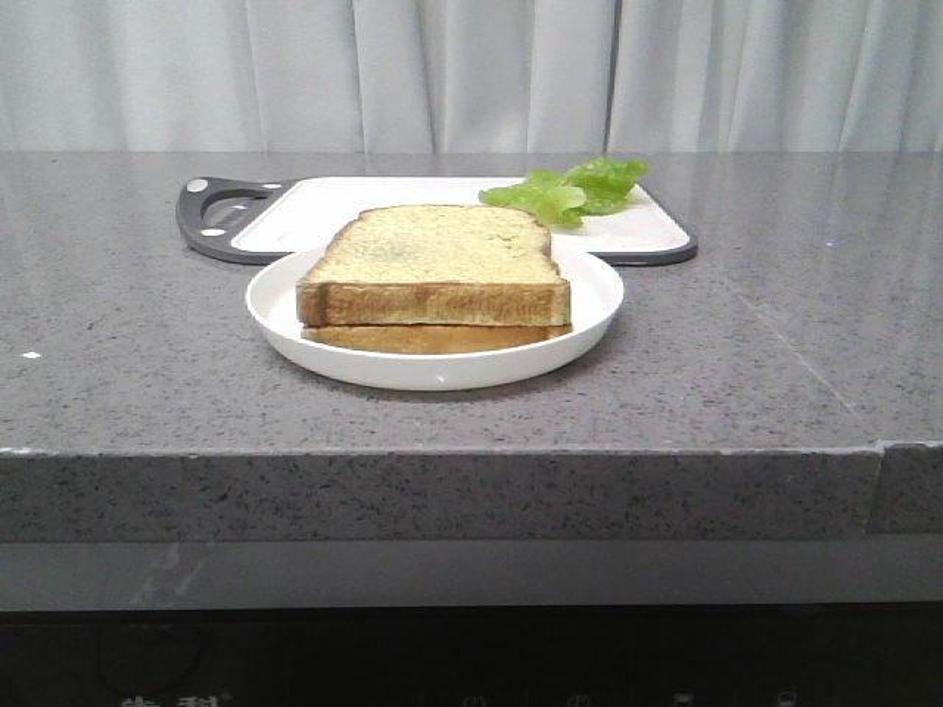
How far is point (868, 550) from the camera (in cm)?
30.3
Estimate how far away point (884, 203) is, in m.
0.89
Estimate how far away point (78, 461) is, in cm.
25.9
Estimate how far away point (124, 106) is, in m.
0.84
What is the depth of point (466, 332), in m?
0.31
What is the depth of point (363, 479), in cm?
26.2
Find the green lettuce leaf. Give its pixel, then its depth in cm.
(598, 184), 54.7 cm
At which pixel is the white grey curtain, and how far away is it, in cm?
(78, 77), 81.9 cm
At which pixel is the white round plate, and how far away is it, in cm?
(271, 285), 37.7 cm
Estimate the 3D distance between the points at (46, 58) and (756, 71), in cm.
79.3
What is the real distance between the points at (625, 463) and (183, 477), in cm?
16.0
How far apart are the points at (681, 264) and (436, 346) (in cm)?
20.9
